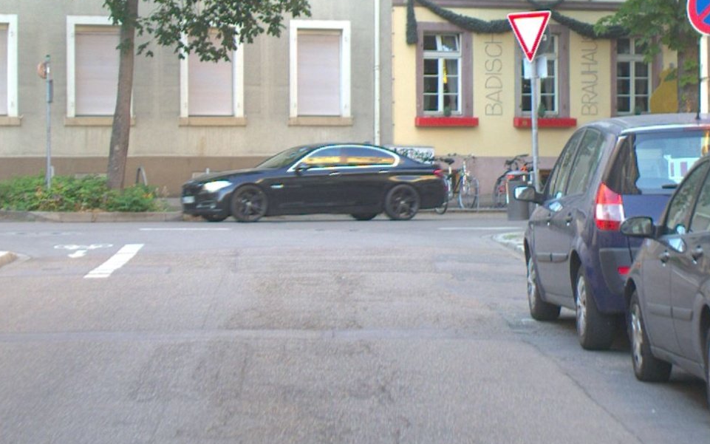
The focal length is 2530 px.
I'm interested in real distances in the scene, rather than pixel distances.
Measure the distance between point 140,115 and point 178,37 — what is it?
6.66 metres

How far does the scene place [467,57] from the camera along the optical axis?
56.7m

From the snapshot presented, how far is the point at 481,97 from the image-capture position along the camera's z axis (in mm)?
56780

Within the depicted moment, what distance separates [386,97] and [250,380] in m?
40.4

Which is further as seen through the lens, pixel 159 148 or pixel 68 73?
pixel 159 148

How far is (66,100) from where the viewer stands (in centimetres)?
5282

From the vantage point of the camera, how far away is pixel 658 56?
58.7 meters

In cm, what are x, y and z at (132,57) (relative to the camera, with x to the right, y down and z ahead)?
(-471, -347, 5352)

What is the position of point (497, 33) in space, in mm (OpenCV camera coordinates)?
(3195, -4197, 56745)

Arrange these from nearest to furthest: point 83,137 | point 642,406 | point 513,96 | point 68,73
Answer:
point 642,406, point 68,73, point 83,137, point 513,96

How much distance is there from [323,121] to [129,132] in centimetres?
447

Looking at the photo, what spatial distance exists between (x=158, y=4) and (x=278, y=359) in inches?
1234

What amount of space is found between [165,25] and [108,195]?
796 centimetres

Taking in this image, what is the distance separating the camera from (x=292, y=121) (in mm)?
54828

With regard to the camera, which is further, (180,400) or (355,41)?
(355,41)

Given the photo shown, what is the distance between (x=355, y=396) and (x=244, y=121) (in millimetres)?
39920

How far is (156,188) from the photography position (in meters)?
47.0

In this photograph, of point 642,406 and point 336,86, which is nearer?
point 642,406

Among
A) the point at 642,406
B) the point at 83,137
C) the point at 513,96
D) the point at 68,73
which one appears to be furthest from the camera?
the point at 513,96

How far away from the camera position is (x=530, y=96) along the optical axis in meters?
57.1

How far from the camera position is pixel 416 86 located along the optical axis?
5602 centimetres

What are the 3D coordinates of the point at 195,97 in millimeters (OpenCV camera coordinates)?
(-3412, -2626, 53906)

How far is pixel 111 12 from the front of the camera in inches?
2093
